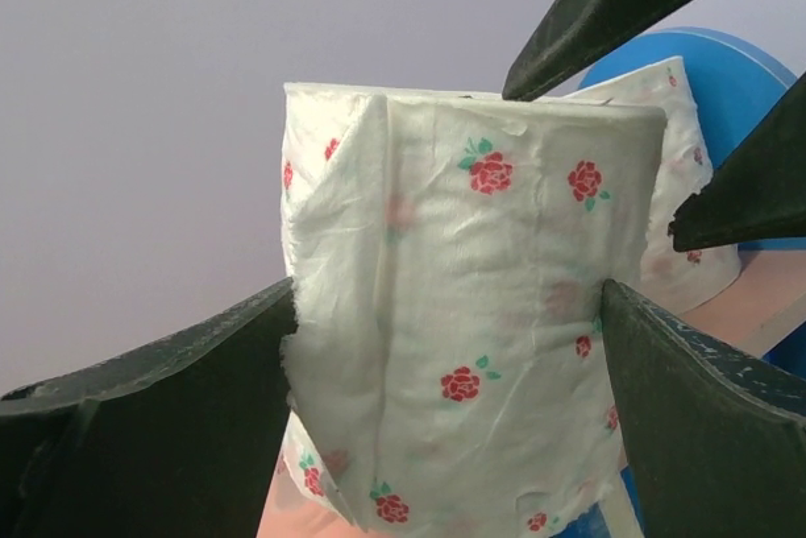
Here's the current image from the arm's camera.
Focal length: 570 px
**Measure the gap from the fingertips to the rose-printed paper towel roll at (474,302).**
1.8 cm in a straight line.

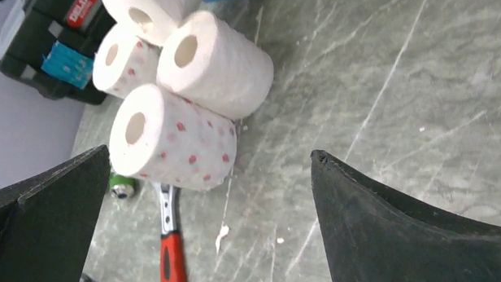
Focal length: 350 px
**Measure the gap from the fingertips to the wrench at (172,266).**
34.0 cm in a straight line.

